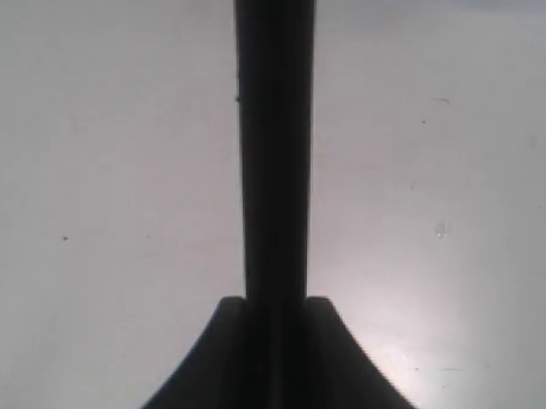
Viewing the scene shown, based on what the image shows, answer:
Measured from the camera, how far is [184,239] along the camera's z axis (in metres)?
0.242

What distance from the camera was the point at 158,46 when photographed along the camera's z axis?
0.585 feet

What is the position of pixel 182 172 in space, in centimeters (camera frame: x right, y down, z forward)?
(-3.3, -1.2, 21.4)

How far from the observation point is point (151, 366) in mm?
336

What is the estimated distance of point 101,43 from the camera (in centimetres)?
18.4

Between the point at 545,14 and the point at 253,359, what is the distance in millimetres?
105

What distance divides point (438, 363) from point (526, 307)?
5.4 cm

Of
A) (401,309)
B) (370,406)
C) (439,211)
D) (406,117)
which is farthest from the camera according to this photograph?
(401,309)

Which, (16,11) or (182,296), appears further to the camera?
(182,296)

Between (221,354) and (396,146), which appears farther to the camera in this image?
(396,146)

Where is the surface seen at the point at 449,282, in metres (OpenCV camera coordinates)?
(0.063, 0.028, 0.213)

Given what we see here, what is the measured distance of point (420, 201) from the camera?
19.0 centimetres

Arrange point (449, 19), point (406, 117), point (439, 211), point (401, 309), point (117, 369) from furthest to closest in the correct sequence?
point (117, 369)
point (401, 309)
point (439, 211)
point (406, 117)
point (449, 19)

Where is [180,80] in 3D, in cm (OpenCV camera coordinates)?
(-2.9, -3.9, 18.4)

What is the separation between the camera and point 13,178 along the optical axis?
248 millimetres

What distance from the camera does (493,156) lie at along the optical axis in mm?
171

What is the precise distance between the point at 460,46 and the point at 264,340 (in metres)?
0.094

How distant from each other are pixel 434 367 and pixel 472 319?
0.040m

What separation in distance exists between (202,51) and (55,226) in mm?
130

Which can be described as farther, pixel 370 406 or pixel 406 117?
pixel 406 117

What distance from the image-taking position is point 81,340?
339mm

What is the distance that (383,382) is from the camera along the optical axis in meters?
0.086

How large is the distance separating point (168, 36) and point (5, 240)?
0.164 metres
